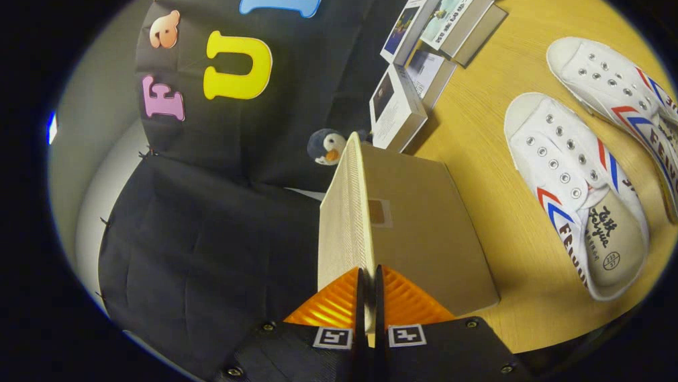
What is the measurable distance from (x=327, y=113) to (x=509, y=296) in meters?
0.913

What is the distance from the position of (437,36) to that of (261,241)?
1.058 metres

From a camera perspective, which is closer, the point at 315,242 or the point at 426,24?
the point at 426,24

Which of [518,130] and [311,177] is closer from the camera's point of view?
[518,130]

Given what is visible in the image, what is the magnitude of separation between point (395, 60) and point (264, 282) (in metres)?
1.012

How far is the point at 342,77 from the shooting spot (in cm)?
73.6

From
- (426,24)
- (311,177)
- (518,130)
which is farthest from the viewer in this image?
(311,177)

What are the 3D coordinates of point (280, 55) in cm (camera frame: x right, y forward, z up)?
(-23.7, 65.1, 56.4)

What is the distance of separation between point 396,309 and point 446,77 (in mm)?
447

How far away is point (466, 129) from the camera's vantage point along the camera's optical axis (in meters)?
0.306

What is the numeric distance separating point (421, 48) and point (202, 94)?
90.4cm

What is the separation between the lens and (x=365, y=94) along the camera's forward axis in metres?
0.794

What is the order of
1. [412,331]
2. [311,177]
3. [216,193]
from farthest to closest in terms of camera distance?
[311,177] > [216,193] > [412,331]

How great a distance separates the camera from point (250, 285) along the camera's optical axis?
818 mm

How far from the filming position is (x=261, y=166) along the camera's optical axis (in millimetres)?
1139

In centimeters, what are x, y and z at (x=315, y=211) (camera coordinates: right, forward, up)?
(-12.9, 116.7, -12.5)

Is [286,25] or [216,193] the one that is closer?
[286,25]

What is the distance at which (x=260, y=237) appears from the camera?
98.3 centimetres

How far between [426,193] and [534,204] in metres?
0.141

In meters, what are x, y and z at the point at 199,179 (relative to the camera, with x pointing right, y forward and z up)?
(-0.765, 1.029, 0.058)

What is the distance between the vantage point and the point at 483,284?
0.198m

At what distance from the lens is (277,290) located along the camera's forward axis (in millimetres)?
844

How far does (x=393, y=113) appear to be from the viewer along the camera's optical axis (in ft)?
1.432
